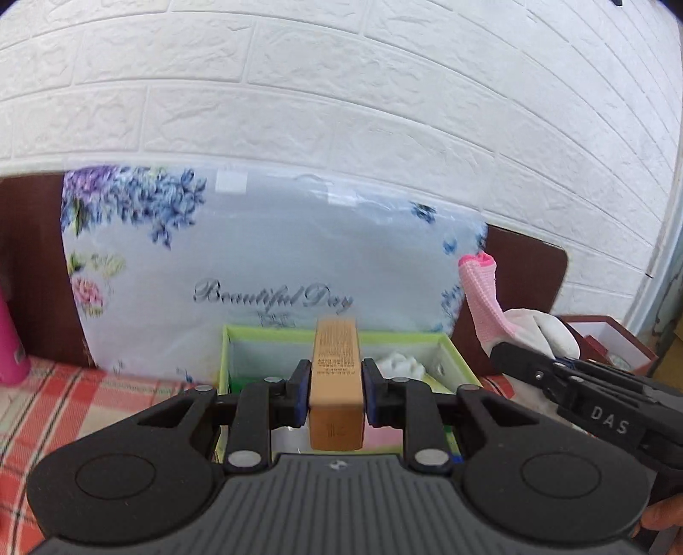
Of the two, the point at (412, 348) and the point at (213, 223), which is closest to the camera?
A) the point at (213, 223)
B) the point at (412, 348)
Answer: A) the point at (213, 223)
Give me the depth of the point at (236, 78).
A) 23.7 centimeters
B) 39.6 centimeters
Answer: A) 23.7 centimeters
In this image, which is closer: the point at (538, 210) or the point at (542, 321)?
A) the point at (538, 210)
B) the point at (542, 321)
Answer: B) the point at (542, 321)
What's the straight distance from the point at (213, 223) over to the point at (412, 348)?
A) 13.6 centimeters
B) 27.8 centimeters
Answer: B) 27.8 centimeters
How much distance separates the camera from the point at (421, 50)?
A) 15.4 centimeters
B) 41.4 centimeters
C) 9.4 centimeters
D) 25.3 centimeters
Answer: D) 25.3 centimeters
